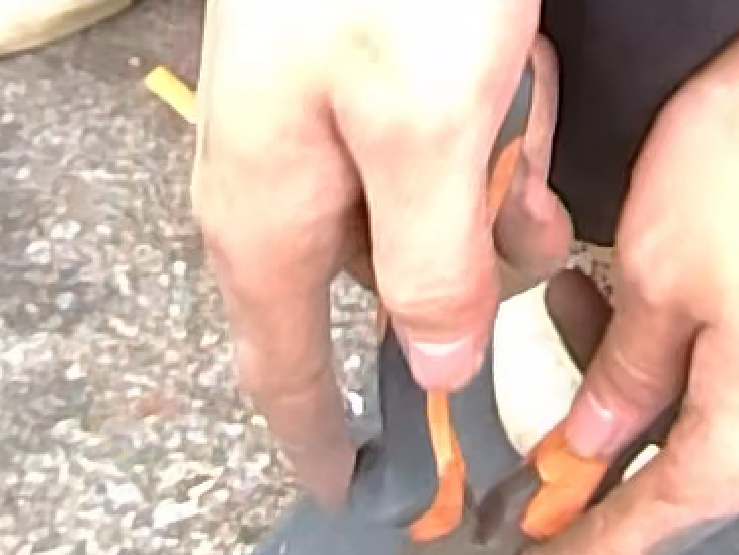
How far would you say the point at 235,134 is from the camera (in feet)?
0.626

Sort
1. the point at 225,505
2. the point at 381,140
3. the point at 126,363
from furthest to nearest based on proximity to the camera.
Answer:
1. the point at 126,363
2. the point at 225,505
3. the point at 381,140

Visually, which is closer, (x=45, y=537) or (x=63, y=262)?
(x=45, y=537)

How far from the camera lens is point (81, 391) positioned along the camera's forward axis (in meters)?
0.407

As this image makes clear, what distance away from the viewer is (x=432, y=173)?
18.1 centimetres

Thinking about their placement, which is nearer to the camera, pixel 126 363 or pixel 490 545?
pixel 490 545

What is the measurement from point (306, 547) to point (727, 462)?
16.6 centimetres

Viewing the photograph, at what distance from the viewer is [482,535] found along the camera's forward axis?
264 mm

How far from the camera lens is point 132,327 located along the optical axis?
42.2 centimetres

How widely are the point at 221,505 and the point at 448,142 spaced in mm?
224

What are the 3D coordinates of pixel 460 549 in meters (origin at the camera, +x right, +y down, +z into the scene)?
(0.021, 0.061, 0.265)

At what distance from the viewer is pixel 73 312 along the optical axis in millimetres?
427

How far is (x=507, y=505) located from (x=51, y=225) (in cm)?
25.1

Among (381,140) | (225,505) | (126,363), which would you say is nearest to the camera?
(381,140)

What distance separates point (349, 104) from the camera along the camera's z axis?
18.0 centimetres

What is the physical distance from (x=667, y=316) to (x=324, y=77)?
0.075 metres

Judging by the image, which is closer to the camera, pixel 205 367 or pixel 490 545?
pixel 490 545

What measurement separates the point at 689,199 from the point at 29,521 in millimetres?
260

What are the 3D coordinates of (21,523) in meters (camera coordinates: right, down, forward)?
(-0.105, 0.075, 0.379)

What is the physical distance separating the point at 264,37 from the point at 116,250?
0.271m

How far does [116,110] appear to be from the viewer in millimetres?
485

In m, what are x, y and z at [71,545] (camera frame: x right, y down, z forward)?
(-0.088, 0.081, 0.373)

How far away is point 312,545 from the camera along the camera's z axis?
1.115 feet
